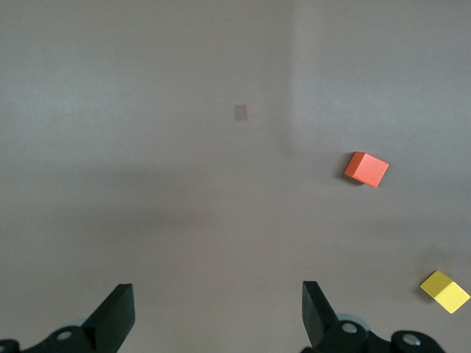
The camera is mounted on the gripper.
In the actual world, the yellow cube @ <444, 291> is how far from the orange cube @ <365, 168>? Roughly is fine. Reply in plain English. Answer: Between the yellow cube @ <444, 291> and the orange cube @ <365, 168>, the distance is 11 inches.
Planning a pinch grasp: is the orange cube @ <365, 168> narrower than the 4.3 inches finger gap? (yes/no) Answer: yes
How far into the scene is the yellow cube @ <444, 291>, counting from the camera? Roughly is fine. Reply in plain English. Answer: Looking through the camera, the yellow cube @ <444, 291> is about 21 inches away.
